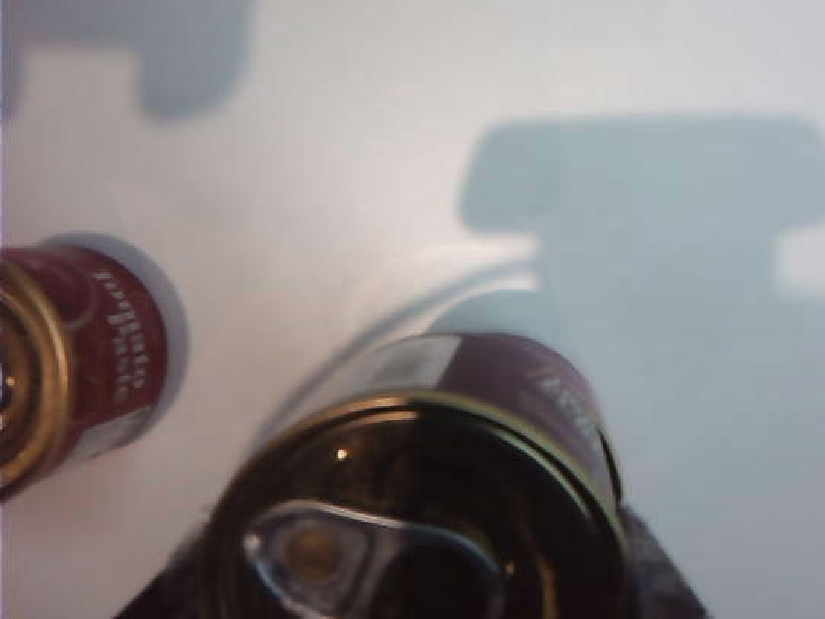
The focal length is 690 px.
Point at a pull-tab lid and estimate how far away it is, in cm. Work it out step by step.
Pixel: (329, 561)
Edges: (247, 559), (492, 559)
Apparent size = 492 - 247 = 245 px
Real size ~ 3.0 cm
Depth = focal length * real size / apparent size = 690 * 3.0 / 245 = 8.4 cm
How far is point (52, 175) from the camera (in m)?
0.172
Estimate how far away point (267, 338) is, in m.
0.169
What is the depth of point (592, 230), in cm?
16.1
